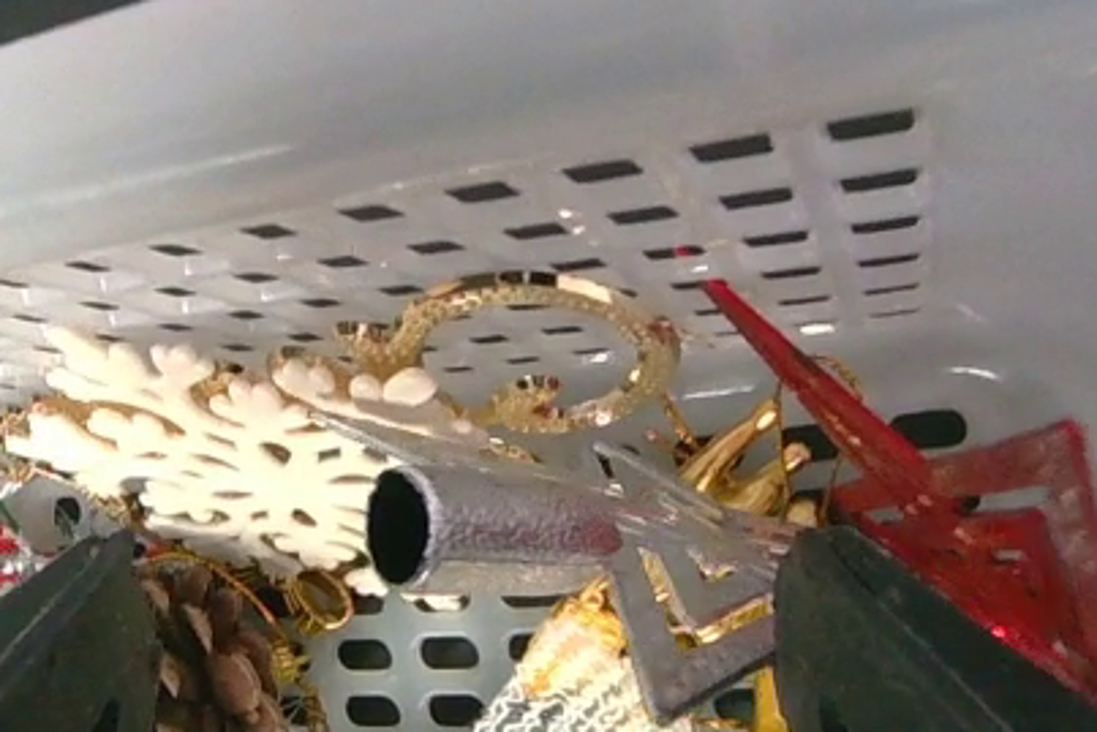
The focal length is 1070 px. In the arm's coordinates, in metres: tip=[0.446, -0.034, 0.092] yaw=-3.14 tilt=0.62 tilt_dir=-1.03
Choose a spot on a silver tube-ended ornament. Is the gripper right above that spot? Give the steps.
Silver tube-ended ornament: at (502, 526)
Going straight down, the gripper lands at: (524, 543)
Error right in the image ≈ -0.002 m
Error up in the image ≈ 0.002 m
Image right, in the arm's axes = (cos(yaw), sin(yaw)) = (cos(-3.14), sin(-3.14)) = (-1.000, -0.002)
Image up, in the arm's axes = (-sin(yaw), cos(yaw)) = (0.002, -1.000)
Move = error right × image right + error up × image up = -0.002 × (-1.000, -0.002) + 0.002 × (0.002, -1.000) = (0.002, -0.002) m
New position = tip + move = (0.446, -0.034) + (0.002, -0.002) = (0.448, -0.036) m
Length of the move = √(0.002² + (-0.002)²) = 0.003 m
Lined up (within 0.02 m)? 0.003 < 0.02, so yes
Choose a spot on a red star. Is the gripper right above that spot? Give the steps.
Red star: at (978, 499)
Going straight down, the gripper lands at: (524, 543)
Error right in the image ≈ 0.048 m
Error up in the image ≈ -0.001 m
Image right, in the arm's axes = (cos(yaw), sin(yaw)) = (cos(-3.14), sin(-3.14)) = (-1.000, -0.002)
Image up, in the arm's axes = (-sin(yaw), cos(yaw)) = (0.002, -1.000)
Move = error right × image right + error up × image up = 0.048 × (-1.000, -0.002) + (-0.001) × (0.002, -1.000) = (-0.048, 0.001) m
New position = tip + move = (0.446, -0.034) + (-0.048, 0.001) = (0.398, -0.033) m
Length of the move = √((-0.048)² + 0.001²) = 0.048 m
Lined up (within 0.02 m)? 0.048 ≥ 0.02, so no
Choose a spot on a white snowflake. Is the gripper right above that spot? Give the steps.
White snowflake: at (189, 447)
Going straight down, the gripper lands at: (524, 543)
Error right in the image ≈ -0.053 m
Error up in the image ≈ 0.005 m
Image right, in the arm's axes = (cos(yaw), sin(yaw)) = (cos(-3.14), sin(-3.14)) = (-1.000, -0.002)
Image up, in the arm's axes = (-sin(yaw), cos(yaw)) = (0.002, -1.000)
Move = error right × image right + error up × image up = -0.053 × (-1.000, -0.002) + 0.005 × (0.002, -1.000) = (0.053, -0.005) m
New position = tip + move = (0.446, -0.034) + (0.053, -0.005) = (0.499, -0.039) m
Length of the move = √(0.053² + (-0.005)²) = 0.053 m
Lined up (within 0.02 m)? 0.053 ≥ 0.02, so no
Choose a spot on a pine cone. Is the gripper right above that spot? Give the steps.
Pine cone: at (202, 714)
Going straight down, the gripper lands at: (524, 543)
Error right in the image ≈ -0.061 m
Error up in the image ≈ -0.038 m
Image right, in the arm's axes = (cos(yaw), sin(yaw)) = (cos(-3.14), sin(-3.14)) = (-1.000, -0.002)
Image up, in the arm's axes = (-sin(yaw), cos(yaw)) = (0.002, -1.000)
Move = error right × image right + error up × image up = -0.061 × (-1.000, -0.002) + (-0.038) × (0.002, -1.000) = (0.061, 0.038) m
New position = tip + move = (0.446, -0.034) + (0.061, 0.038) = (0.507, 0.004) m
Length of the move = √(0.061² + 0.038²) = 0.072 m
Lined up (within 0.02 m)? 0.072 ≥ 0.02, so no
